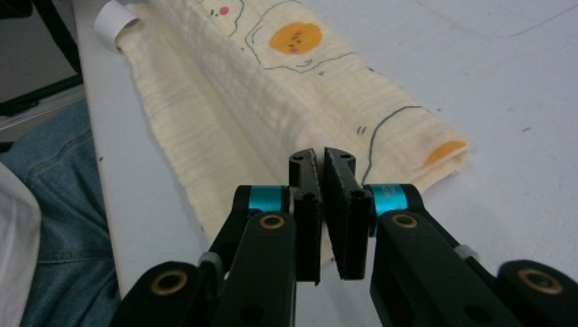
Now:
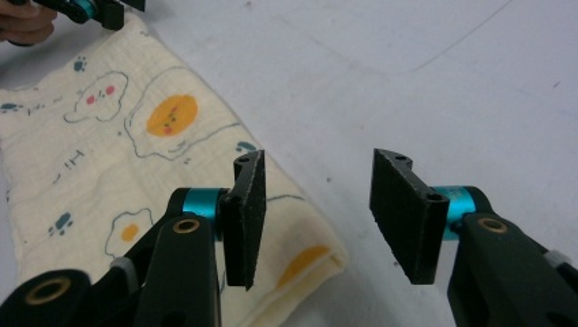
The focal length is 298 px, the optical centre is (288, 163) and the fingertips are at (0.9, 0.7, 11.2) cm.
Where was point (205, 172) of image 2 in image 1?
[340, 83]
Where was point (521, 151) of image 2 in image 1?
out of view
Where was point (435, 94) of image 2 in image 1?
[532, 56]
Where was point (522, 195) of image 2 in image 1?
out of view
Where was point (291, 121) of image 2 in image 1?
[401, 62]
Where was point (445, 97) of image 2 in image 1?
[541, 59]
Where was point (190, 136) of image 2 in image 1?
[317, 56]
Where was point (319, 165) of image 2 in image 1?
[430, 98]
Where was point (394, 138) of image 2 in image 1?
[496, 85]
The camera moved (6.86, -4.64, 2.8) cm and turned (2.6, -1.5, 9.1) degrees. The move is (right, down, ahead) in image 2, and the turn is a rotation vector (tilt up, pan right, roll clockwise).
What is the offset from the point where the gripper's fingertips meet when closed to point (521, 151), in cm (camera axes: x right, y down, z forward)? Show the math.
In image 1: out of view, so can't triangulate
Depth ≈ 12.9 cm
Right of the camera = (x - centre x) * depth / focal length = (521 - 288) * 12.9 / 298 = 10.1 cm
Down from the camera = (y - centre y) * depth / focal length = (151 - 163) * 12.9 / 298 = -0.5 cm
Offset = (right, down, depth) - fingertips = (10.1, -0.5, 12.9) - (0.9, 0.7, 11.2) = (9.2, -1.2, 1.7) cm
Is that point where the fingertips would close? no
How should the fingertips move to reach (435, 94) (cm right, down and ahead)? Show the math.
In image 1: (532, 56)
Lens distortion: small
With the camera's turn undone = (532, 56) rotated by (-2.6, 1.5, -9.1) degrees = (521, 31)
Parallax in x = 521 - 435 = 86 px
Pixels from centre = 521 - 288 = 233 px
Depth = (focal length * move right - pixels from centre * move ahead) / parallax = (298 * 6.86 - 233 * 2.8) / 86 = (2044.28 - 652.4) / 86 = 1391.88 / 86 = 16.2 cm
Right of the camera = (x - centre x) * depth / focal length = (435 - 288) * 16.2 / 298 = 8.0 cm
Down from the camera = (y - centre y) * depth / focal length = (94 - 163) * 16.2 / 298 = -3.8 cm
Offset = (right, down, depth) - fingertips = (8.0, -3.8, 16.2) - (0.9, 0.7, 11.2) = (7.1, -4.5, 5.0) cm
Is that point where the fingertips would close? no
